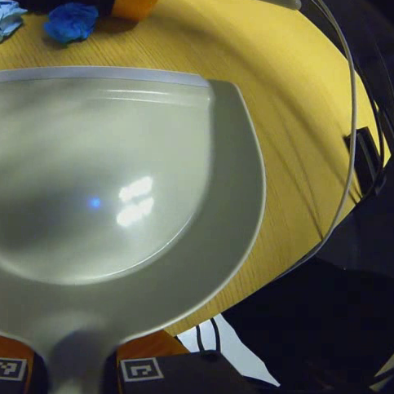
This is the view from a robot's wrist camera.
[request] what's the real distance the point at (130, 244) to the dustpan at (74, 183)
Use m.
[reply] 0.047 m.
[request] Depth estimate for the dustpan at (74, 183), please. Use m.
[reply] 0.122 m.
[request] Please compute the straight-line distance between the point at (200, 134) and the point at (198, 141). Use m.
[reply] 0.006 m.
[request] Which is closer to where the photo was taken from, the point at (53, 208) or the point at (200, 134)?
[reply] The point at (53, 208).
[request] distance camera the point at (198, 141)
Use m.
[reply] 0.157 m.
